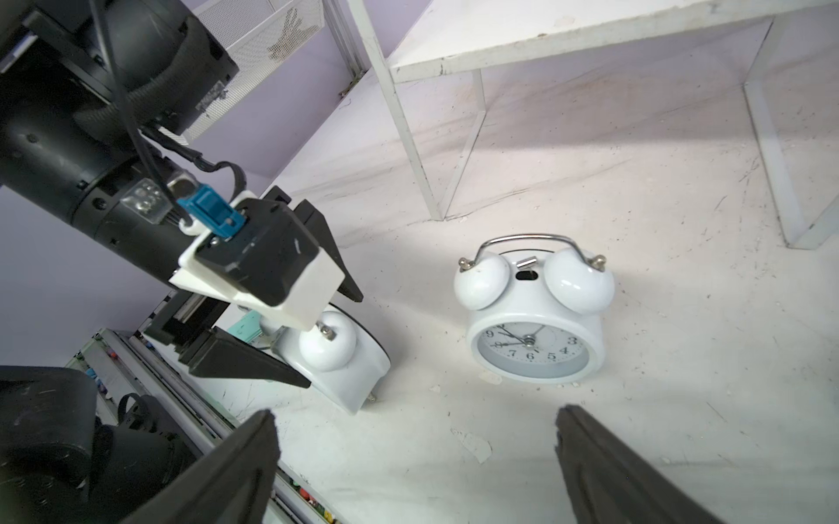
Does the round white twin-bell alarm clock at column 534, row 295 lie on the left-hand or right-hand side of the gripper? right
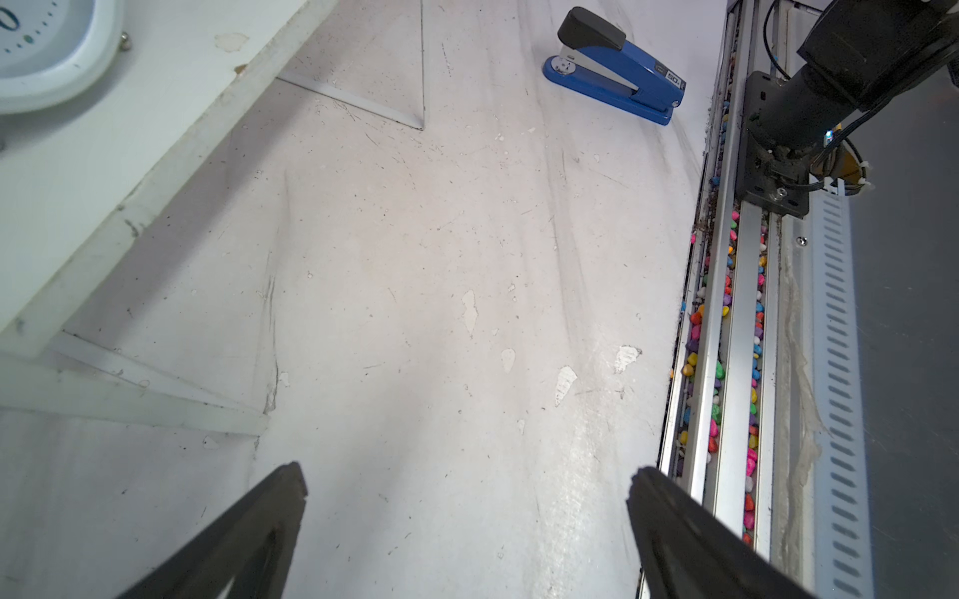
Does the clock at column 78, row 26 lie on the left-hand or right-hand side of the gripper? left
